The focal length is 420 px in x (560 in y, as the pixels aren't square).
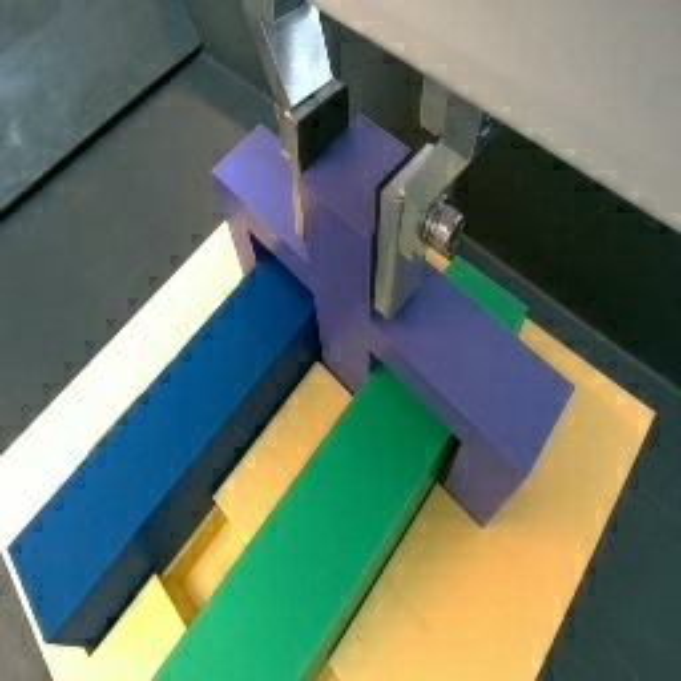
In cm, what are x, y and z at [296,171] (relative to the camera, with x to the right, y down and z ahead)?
(-1.2, -4.3, 14.1)

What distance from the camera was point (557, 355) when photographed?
7.73 inches

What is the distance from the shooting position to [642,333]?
23.8cm

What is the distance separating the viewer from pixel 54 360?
29.9cm

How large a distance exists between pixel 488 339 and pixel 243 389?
10.0 cm

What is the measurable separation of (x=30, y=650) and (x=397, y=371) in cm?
23.0

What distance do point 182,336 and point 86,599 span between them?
0.105 meters

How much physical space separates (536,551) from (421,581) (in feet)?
0.152

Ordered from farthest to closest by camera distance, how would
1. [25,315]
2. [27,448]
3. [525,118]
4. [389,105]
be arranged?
[25,315] → [389,105] → [27,448] → [525,118]

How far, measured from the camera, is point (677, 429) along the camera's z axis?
0.228 meters

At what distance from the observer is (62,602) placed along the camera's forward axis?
15.1 cm

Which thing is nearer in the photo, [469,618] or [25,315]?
[469,618]

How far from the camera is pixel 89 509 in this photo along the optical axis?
164 mm

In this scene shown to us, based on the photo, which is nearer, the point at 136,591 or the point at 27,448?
the point at 136,591

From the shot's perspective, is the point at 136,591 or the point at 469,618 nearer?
the point at 469,618

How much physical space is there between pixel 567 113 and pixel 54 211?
1.374ft

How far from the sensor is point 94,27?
396 mm

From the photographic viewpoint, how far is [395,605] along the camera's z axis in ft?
0.532

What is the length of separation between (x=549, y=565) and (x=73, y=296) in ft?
1.124

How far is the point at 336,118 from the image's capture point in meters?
0.140

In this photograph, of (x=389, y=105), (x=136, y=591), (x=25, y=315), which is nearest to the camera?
(x=136, y=591)

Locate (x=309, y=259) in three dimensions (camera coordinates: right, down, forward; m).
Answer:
(-0.009, -0.024, 0.164)

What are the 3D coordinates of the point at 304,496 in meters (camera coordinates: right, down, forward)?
(-0.011, 0.045, 0.158)
